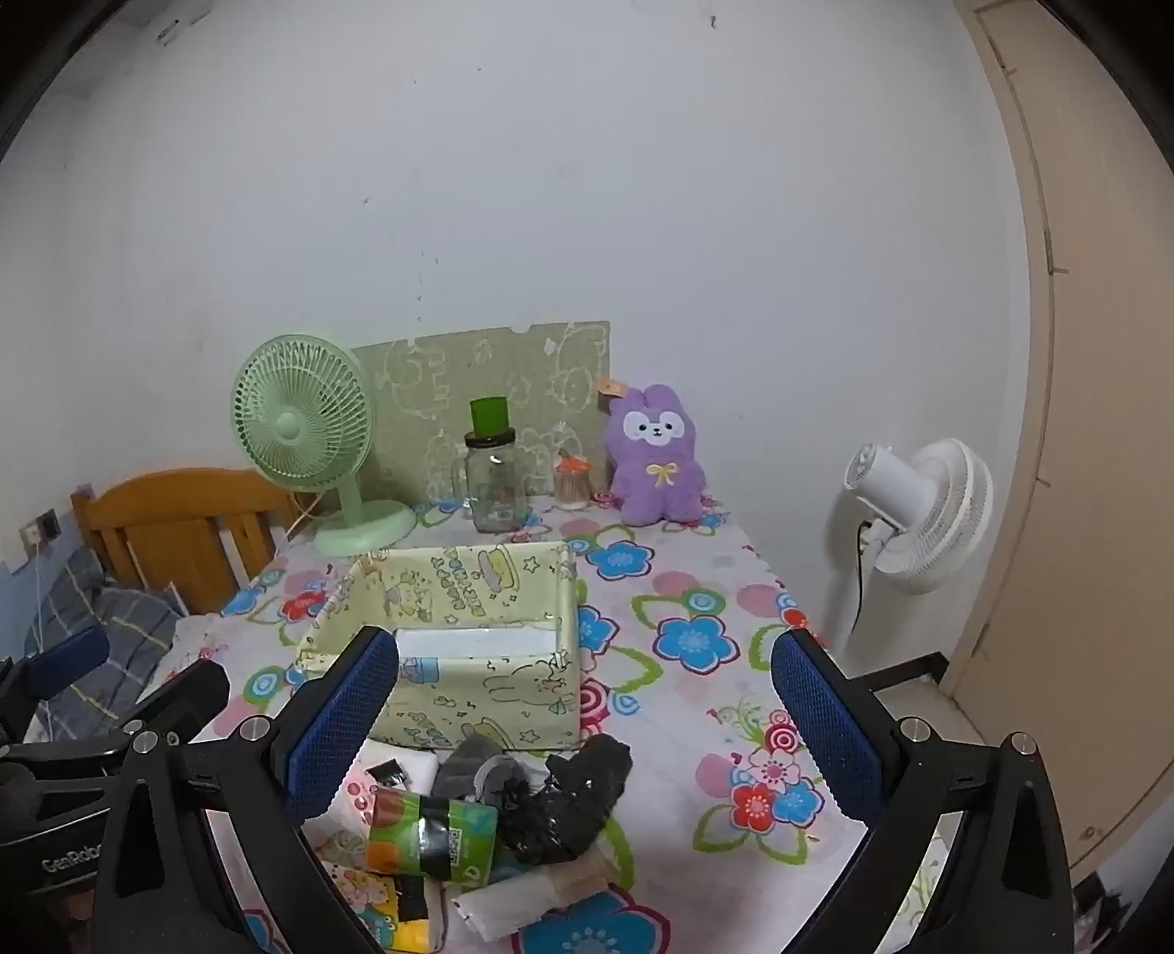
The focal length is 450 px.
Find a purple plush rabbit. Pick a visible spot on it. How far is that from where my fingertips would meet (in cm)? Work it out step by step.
Where the fingertips would meet: pixel (587, 627), depth ≈ 12.9 cm
Purple plush rabbit: pixel (650, 435), depth ≈ 63.3 cm
Forward = object depth − fingertip depth = 63.3 − 12.9 = 50.4 cm
Right of the fingertips ≈ 9.3 cm
Down from the fingertips ≈ -13.2 cm
Total distance = √(forward² + right² + down²) = √(50.4² + 9.3² + (-13.2)²) = 52.9 cm
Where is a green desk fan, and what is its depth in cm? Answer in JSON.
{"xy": [303, 419], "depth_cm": 46.7}
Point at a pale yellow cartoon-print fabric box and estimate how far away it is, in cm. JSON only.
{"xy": [519, 700], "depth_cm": 26.8}
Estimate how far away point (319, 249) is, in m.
0.573
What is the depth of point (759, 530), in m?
0.816
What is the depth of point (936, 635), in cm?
101.7
